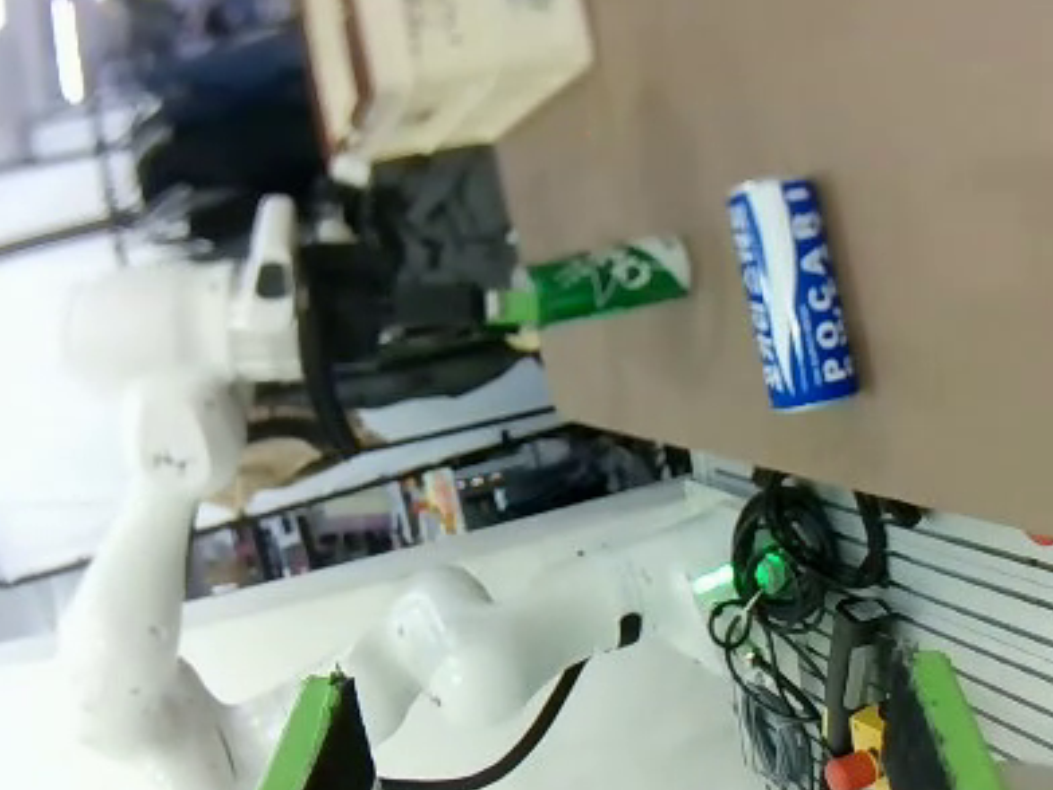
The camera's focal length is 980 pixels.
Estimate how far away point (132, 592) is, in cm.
66.4
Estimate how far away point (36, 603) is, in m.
2.142
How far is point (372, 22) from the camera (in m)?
0.744
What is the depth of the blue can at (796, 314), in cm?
55.9
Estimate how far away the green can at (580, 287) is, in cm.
75.4
